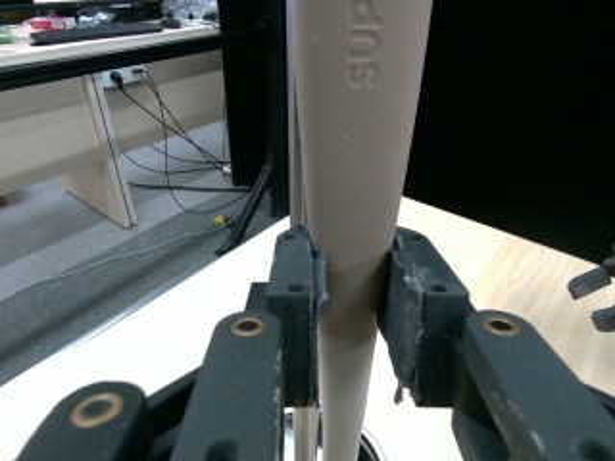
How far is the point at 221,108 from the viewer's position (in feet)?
6.256

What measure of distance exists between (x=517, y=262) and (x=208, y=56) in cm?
154.5

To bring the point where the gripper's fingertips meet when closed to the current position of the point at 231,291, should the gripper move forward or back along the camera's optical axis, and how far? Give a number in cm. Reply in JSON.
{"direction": "forward", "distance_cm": 43.6}

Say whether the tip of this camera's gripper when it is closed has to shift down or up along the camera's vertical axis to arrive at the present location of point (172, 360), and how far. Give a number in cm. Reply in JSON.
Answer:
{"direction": "down", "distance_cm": 13.5}

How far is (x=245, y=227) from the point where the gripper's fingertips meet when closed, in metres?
1.577

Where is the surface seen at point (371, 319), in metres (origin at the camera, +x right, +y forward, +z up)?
(0.017, 0.110, -0.024)

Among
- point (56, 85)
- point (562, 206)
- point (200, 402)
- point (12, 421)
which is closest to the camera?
point (200, 402)

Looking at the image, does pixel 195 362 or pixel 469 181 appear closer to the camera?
pixel 195 362

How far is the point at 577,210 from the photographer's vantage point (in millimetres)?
1035

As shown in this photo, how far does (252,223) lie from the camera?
73.08 inches

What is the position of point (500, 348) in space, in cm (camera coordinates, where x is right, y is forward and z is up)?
(3.0, 6.4, -1.8)

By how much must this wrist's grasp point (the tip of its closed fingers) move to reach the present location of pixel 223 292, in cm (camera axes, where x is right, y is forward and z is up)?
(-12.1, 43.4, -7.4)

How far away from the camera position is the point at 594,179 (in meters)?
0.983

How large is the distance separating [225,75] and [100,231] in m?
0.830

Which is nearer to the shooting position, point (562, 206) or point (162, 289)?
point (562, 206)

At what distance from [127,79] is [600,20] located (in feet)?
4.590

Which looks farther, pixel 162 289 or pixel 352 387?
pixel 162 289

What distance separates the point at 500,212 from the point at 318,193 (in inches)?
47.21

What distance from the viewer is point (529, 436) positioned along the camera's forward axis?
4.9 cm

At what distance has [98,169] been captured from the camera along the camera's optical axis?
1.665 meters

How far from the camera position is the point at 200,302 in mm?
531

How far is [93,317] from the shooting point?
137.3 centimetres

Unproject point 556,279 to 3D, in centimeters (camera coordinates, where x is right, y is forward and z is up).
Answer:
(34.9, 57.5, -6.9)

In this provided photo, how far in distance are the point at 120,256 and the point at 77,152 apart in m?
0.413

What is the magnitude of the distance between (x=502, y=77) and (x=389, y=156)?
1100 millimetres

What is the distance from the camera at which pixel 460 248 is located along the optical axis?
2.064 feet

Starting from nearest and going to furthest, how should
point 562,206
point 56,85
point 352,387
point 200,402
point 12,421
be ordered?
point 200,402, point 352,387, point 12,421, point 562,206, point 56,85
